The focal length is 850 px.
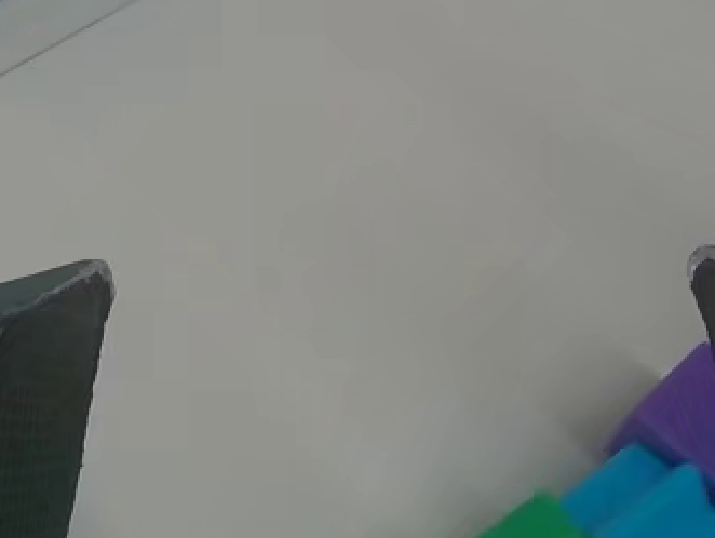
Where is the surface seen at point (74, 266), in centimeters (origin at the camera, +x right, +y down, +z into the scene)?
(-3.4, 0.0, 10.2)

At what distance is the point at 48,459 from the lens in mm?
80

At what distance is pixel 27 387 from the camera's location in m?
0.075

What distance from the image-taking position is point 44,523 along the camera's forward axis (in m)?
0.079

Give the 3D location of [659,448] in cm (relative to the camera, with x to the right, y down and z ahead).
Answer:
(6.8, 4.0, 19.8)

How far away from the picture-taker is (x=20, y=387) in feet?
0.241

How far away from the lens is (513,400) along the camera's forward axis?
0.239 meters

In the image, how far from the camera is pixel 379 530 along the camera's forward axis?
0.224 meters

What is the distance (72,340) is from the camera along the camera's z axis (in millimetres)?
87

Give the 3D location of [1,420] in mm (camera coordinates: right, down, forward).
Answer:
(-29, 12, 70)

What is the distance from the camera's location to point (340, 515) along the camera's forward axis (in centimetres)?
22.6

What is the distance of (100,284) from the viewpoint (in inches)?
3.89
